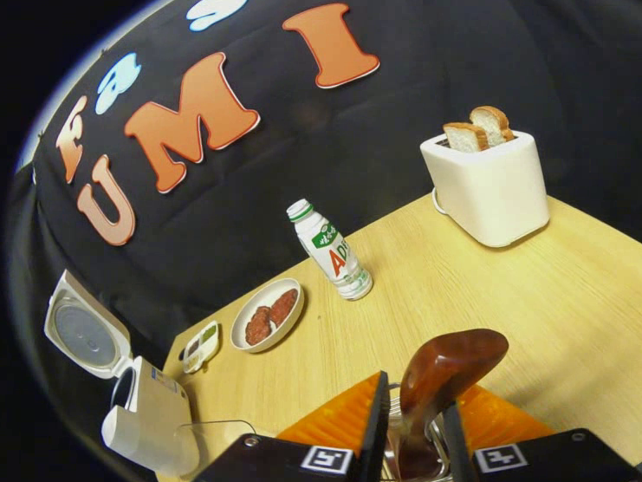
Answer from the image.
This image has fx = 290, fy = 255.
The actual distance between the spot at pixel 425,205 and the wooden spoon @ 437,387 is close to 574mm.
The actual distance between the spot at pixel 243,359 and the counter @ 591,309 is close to 575mm.
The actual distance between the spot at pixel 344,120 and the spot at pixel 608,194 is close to 757mm.
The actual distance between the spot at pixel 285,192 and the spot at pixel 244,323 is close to 361mm.
